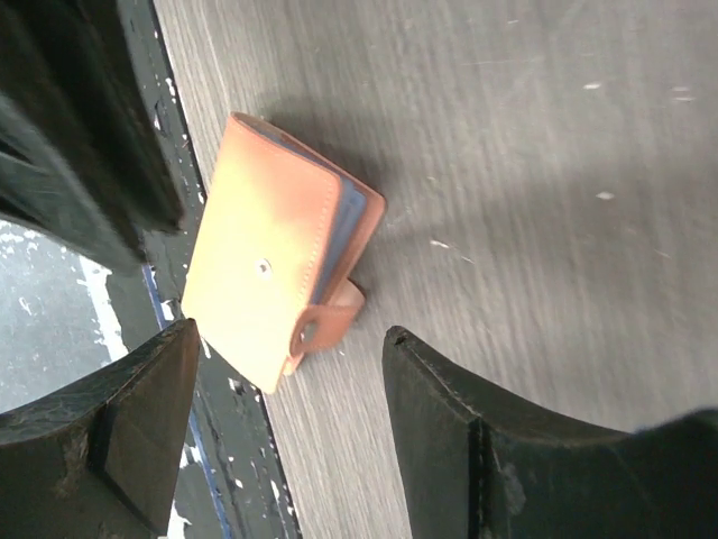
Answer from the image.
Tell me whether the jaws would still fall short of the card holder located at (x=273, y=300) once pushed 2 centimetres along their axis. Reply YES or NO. YES.
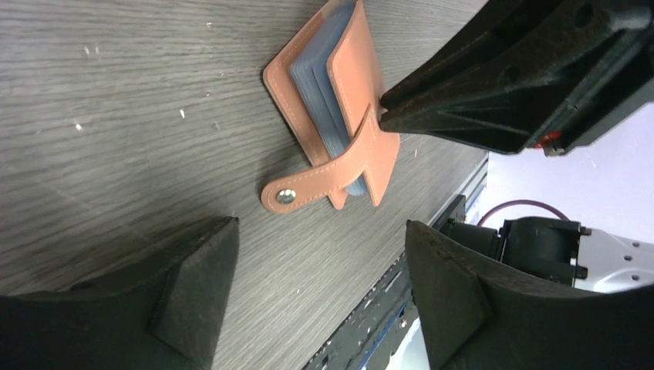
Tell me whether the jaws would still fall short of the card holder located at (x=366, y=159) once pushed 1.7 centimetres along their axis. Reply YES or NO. YES.
